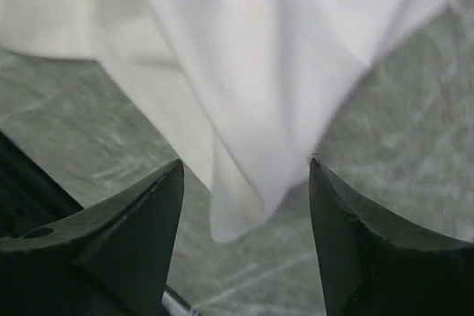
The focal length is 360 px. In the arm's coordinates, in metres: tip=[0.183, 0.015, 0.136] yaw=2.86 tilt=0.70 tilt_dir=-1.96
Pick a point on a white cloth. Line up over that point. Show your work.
White cloth: at (329, 5)
Spot straight below the gripper: (236, 122)
Gap right in the picture ≈ 0.066 m
Gap up in the picture ≈ 0.085 m
Picture right, in the arm's axes = (cos(yaw), sin(yaw)) = (cos(2.86), sin(2.86)) = (-0.961, 0.278)
Picture up, in the arm's axes = (-sin(yaw), cos(yaw)) = (-0.278, -0.961)
Move = gap right × picture right + gap up × picture up = 0.066 × (-0.961, 0.278) + 0.085 × (-0.278, -0.961) = (-0.087, -0.063) m
Target = tip + move = (0.183, 0.015) + (-0.087, -0.063) = (0.096, -0.048) m
Length of the move = √((-0.087)² + (-0.063)²) = 0.107 m
Lined up already (within 0.02 m)? 0.107 ≥ 0.02, so no
